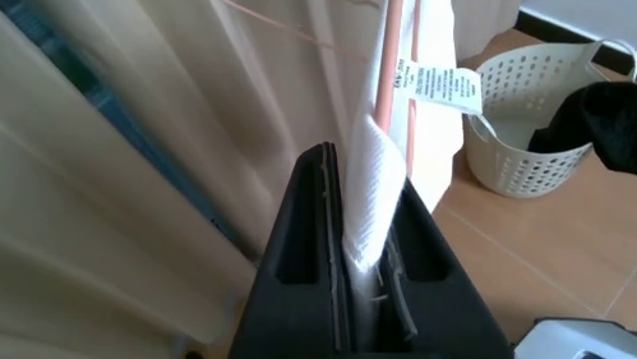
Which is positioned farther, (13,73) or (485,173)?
(485,173)

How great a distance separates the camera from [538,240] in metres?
1.28

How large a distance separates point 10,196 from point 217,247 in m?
0.53

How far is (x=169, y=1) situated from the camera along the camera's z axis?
609 millimetres

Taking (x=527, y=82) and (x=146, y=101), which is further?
(x=527, y=82)

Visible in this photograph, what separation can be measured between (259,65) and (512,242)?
0.96 m

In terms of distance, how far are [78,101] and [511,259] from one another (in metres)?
1.21

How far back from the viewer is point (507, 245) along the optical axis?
1.29 metres

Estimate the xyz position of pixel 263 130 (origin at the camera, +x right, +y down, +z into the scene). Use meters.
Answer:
(-0.124, -0.110, 0.934)

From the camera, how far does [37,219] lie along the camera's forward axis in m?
0.64

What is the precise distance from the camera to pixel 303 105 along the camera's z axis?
3.170ft

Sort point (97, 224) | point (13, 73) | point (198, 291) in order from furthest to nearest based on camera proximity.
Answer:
point (198, 291) > point (97, 224) > point (13, 73)

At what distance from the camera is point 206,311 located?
1.20 m

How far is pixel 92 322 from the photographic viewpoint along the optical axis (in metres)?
0.86

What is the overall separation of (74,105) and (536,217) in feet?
4.24

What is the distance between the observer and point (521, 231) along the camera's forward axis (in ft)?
4.28

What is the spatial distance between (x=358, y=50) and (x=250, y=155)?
353mm

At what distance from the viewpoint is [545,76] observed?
1.27 meters

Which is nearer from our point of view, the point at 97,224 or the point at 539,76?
the point at 97,224

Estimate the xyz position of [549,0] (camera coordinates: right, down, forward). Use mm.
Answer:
(873, -676, 1555)

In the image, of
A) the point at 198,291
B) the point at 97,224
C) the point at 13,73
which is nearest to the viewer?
the point at 13,73

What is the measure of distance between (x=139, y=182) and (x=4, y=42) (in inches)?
12.80

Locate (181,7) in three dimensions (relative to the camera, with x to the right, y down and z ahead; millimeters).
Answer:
(-208, -263, 623)
